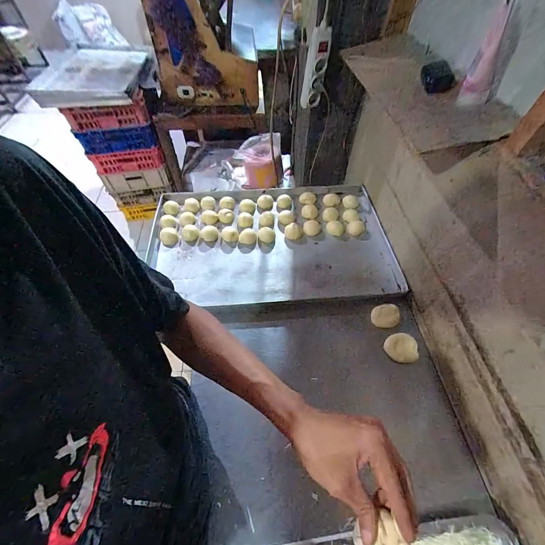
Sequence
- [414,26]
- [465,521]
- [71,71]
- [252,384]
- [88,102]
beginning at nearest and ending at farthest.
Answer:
[252,384] < [465,521] < [414,26] < [88,102] < [71,71]

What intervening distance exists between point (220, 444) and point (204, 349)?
12.14 inches

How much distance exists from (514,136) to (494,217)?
12.9cm

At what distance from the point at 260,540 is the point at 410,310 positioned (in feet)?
1.861

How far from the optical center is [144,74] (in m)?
1.576

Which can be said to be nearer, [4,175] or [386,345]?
[4,175]

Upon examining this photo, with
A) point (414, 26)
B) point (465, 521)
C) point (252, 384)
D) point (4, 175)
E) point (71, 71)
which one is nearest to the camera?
point (4, 175)

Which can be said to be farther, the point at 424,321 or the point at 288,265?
the point at 288,265

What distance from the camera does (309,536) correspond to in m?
0.467

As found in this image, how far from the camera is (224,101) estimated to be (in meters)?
1.542

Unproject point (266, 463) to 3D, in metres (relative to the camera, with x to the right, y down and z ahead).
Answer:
(-0.011, 0.370, 0.538)

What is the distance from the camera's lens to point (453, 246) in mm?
577

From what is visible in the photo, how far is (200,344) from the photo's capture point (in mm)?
363

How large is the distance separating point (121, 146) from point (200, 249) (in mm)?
1271

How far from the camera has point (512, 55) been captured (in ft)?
1.613

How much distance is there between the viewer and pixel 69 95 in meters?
1.419

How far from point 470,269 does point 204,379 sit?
589 mm

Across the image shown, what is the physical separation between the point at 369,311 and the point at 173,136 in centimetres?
204.9

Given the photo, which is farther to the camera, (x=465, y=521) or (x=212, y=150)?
(x=212, y=150)

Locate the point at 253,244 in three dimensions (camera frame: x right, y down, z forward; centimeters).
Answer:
(-5.7, -8.6, 85.9)

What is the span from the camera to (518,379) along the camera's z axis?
450 mm

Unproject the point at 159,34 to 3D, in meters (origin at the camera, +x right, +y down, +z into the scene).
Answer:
(-0.549, -1.152, 1.345)

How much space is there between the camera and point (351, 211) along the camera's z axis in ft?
3.047
